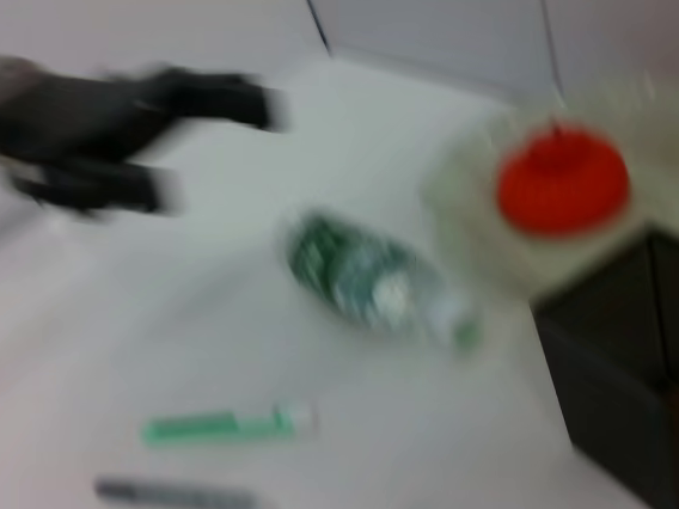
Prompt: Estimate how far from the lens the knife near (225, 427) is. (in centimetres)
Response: 46.6 centimetres

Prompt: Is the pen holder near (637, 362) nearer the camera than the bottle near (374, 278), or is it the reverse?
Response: the pen holder

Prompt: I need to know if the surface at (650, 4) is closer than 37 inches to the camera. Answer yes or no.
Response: yes

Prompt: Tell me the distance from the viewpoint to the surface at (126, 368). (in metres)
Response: 0.560 metres

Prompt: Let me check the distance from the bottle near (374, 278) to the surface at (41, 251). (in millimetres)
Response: 459 millimetres

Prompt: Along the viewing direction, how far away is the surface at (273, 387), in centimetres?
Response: 48.5 centimetres

